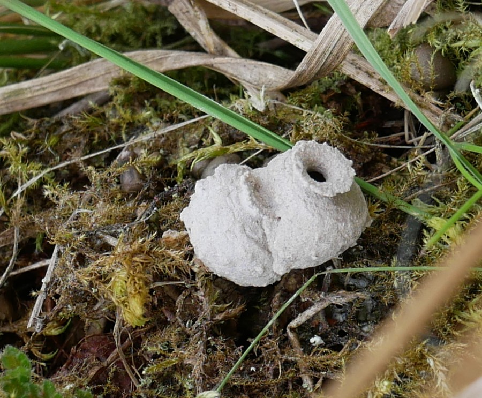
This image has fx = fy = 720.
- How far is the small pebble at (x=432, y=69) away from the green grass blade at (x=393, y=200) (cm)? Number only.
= 1.6
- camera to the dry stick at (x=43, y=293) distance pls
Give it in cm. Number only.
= 8.5
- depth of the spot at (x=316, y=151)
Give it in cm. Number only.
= 7.3
